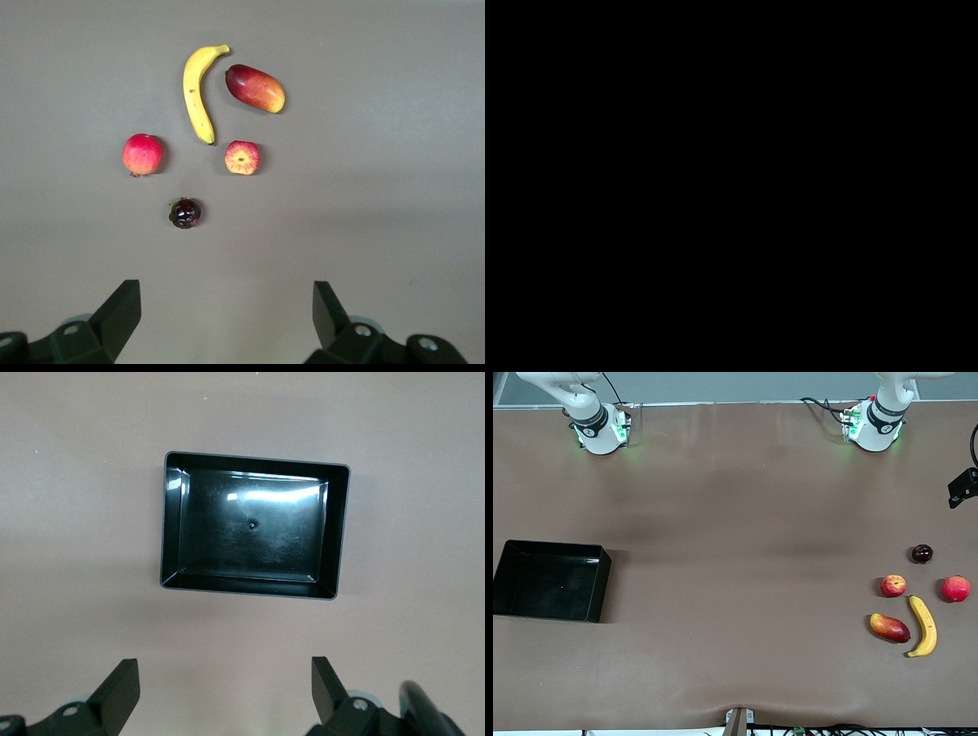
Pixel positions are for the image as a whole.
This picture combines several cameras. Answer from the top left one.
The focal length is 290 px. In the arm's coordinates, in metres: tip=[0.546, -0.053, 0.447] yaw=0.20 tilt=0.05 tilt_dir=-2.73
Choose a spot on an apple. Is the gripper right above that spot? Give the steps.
Apple: pixel (242, 157)
Going straight down, the gripper lands at: (251, 193)
Error right in the image ≈ -0.013 m
Error up in the image ≈ 0.076 m
Image right, in the arm's axes = (cos(yaw), sin(yaw)) = (cos(0.20), sin(0.20)) = (0.980, 0.199)
Image up, in the arm's axes = (-sin(yaw), cos(yaw)) = (-0.199, 0.980)
Move = error right × image right + error up × image up = -0.013 × (0.980, 0.199) + 0.076 × (-0.199, 0.980) = (-0.028, 0.072) m
Target = tip + move = (0.546, -0.053) + (-0.028, 0.072) = (0.518, 0.019) m
Distance to move = √((-0.028)² + 0.072²) = 0.077 m
Lined up (within 0.02 m)? 0.077 ≥ 0.02, so no
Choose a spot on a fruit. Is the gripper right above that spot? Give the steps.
Fruit: pixel (185, 214)
Going straight down, the gripper lands at: (251, 193)
Error right in the image ≈ -0.130 m
Error up in the image ≈ -0.034 m
Image right, in the arm's axes = (cos(yaw), sin(yaw)) = (cos(0.20), sin(0.20)) = (0.980, 0.199)
Image up, in the arm's axes = (-sin(yaw), cos(yaw)) = (-0.199, 0.980)
Move = error right × image right + error up × image up = -0.130 × (0.980, 0.199) + (-0.034) × (-0.199, 0.980) = (-0.121, -0.059) m
Target = tip + move = (0.546, -0.053) + (-0.121, -0.059) = (0.425, -0.112) m
Distance to move = √((-0.121)² + (-0.059)²) = 0.135 m
Lined up (within 0.02 m)? 0.135 ≥ 0.02, so no
